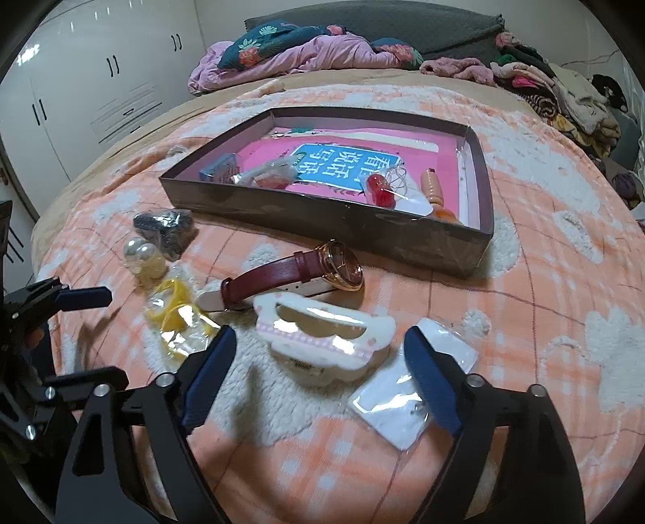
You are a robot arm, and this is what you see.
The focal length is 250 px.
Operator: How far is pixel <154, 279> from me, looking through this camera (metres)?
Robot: Looks like 0.176 m.
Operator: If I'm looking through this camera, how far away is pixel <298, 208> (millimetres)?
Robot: I'd estimate 162 mm.
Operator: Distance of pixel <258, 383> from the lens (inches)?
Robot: About 4.8 in from the camera.
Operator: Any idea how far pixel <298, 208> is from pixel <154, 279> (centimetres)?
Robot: About 13.7 cm.
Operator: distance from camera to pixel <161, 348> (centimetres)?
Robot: It's roughly 13.8 cm from the lens.
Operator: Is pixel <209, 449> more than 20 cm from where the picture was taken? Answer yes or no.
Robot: no
